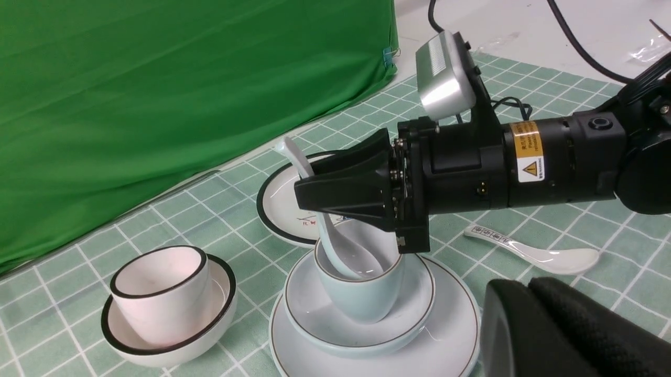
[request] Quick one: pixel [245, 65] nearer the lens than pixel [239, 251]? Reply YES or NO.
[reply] NO
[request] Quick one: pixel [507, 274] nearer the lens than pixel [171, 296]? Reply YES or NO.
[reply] NO
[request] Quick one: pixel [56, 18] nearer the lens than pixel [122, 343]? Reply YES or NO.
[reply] NO
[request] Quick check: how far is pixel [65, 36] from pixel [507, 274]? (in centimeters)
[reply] 50.7 centimeters
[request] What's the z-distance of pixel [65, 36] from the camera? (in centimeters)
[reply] 49.1 centimeters
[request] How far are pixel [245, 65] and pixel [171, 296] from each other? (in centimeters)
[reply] 38.3 centimeters
